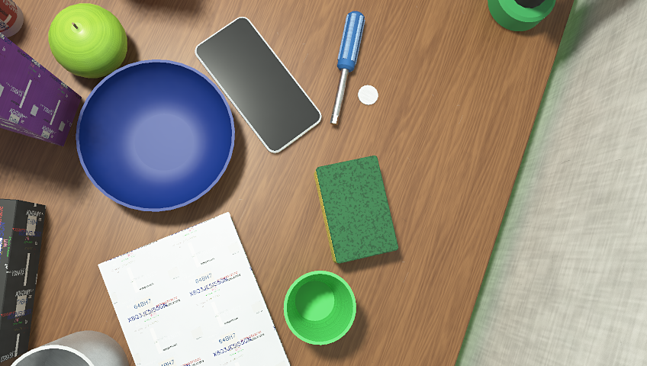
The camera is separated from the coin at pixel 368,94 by 636 millimetres.
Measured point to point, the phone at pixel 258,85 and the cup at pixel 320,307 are 262 millimetres apart.
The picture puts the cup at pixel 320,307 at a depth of 599 millimetres.
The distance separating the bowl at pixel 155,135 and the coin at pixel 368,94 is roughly 249 millimetres.
